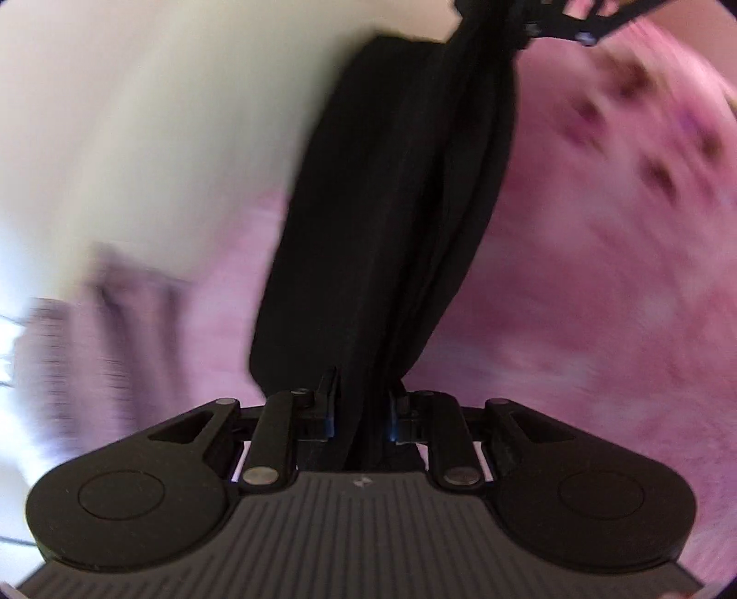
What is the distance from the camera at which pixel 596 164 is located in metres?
0.17

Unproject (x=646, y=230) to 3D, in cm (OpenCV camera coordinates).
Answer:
(16.2, -4.2, 14.6)

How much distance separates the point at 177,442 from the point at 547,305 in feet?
0.65

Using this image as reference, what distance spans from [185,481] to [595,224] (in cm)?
22.7

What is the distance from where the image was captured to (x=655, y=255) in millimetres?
141

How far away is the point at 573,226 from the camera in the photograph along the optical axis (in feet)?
0.60

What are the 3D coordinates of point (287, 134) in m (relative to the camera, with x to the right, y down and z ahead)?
(-0.090, -0.194, 0.357)

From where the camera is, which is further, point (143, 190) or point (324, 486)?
point (143, 190)

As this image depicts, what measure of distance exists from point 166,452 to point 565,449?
0.09 m

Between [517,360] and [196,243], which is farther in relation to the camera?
[196,243]

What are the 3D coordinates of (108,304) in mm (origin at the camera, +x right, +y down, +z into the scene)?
(-431, 2, 463)

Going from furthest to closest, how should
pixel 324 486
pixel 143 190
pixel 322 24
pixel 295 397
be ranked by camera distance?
pixel 143 190 > pixel 322 24 > pixel 295 397 > pixel 324 486

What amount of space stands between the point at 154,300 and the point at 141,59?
0.39 meters

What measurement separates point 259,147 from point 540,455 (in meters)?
0.40

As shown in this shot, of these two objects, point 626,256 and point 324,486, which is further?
point 626,256

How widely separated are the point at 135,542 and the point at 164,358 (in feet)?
1.78

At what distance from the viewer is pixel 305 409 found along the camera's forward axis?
0.338ft

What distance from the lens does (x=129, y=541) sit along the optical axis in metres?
0.04

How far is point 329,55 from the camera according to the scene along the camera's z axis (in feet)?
0.93

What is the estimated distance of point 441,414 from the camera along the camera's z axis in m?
0.09

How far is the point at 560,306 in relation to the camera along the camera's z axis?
181 millimetres

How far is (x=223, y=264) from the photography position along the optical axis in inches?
17.78

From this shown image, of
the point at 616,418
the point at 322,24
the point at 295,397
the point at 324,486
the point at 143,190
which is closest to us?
the point at 324,486
